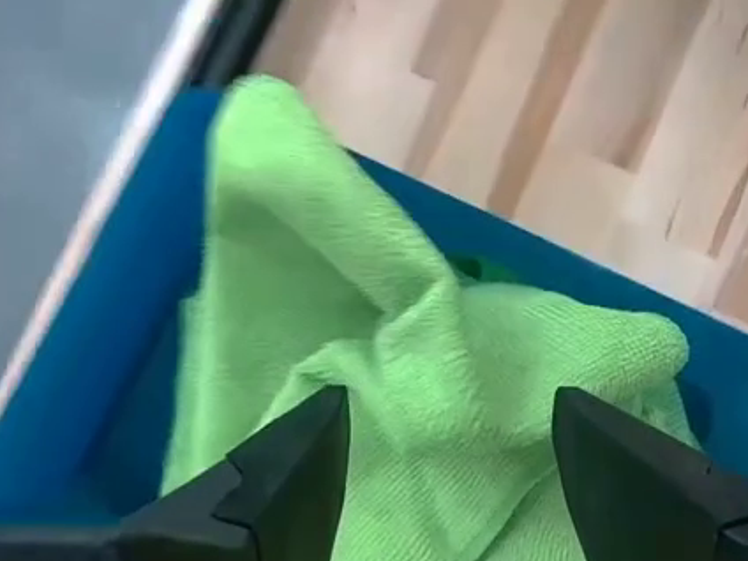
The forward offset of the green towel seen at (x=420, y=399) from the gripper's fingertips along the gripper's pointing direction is 29 millimeters.
